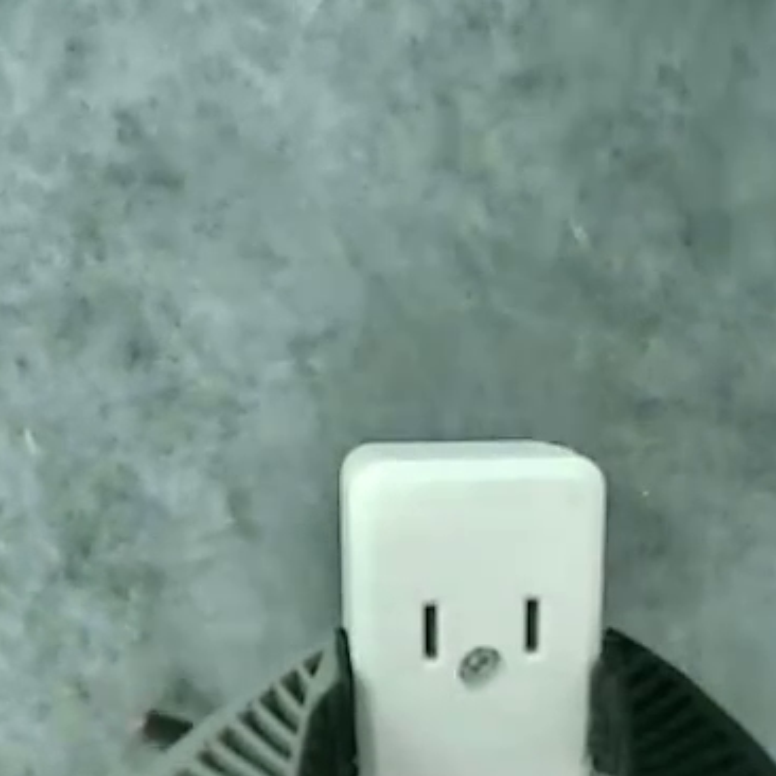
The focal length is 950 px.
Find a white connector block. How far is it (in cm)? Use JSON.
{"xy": [471, 539], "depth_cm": 10.8}
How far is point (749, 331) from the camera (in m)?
0.13
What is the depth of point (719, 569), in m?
0.14
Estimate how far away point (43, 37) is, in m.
0.11
